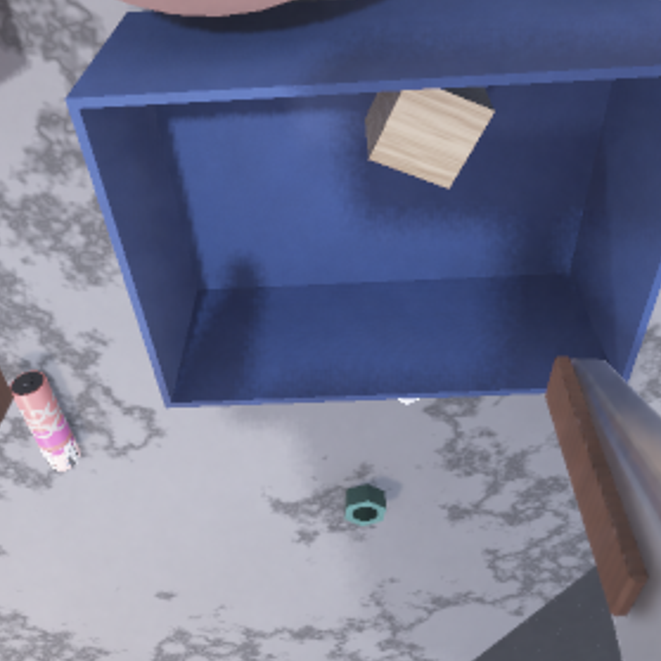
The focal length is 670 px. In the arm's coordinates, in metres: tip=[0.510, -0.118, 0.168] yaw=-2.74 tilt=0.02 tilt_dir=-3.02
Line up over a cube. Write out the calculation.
Cube: at (427, 129)
Where the gripper would land: (301, 38)
Offset right in the image ≈ 0.033 m
Offset up in the image ≈ -0.016 m
Image right, in the arm's axes = (cos(yaw), sin(yaw)) = (cos(-2.74), sin(-2.74)) = (-0.920, -0.391)
Image up, in the arm's axes = (-sin(yaw), cos(yaw)) = (0.391, -0.920)
Move = offset right * image right + offset up * image up = 0.033 * (-0.920, -0.391) + (-0.016) * (0.391, -0.920) = (-0.037, 0.002) m
Goal = tip + move = (0.510, -0.118) + (-0.037, 0.002) = (0.473, -0.116) m
Distance to move = sqrt((-0.037)^2 + 0.002^2) = 0.037 m
Lined up already (within 0.02 m)? 0.037 >= 0.02, so no
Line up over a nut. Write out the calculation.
Nut: at (366, 498)
Where the gripper would land: (301, 38)
Offset right in the image ≈ 0.021 m
Offset up in the image ≈ -0.216 m
Image right, in the arm's axes = (cos(yaw), sin(yaw)) = (cos(-2.74), sin(-2.74)) = (-0.920, -0.391)
Image up, in the arm's axes = (-sin(yaw), cos(yaw)) = (0.391, -0.920)
Move = offset right * image right + offset up * image up = 0.021 * (-0.920, -0.391) + (-0.216) * (0.391, -0.920) = (-0.104, 0.191) m
Goal = tip + move = (0.510, -0.118) + (-0.104, 0.191) = (0.406, 0.073) m
Distance to move = sqrt((-0.104)^2 + 0.191^2) = 0.217 m
Lined up already (within 0.02 m)? 0.217 >= 0.02, so no
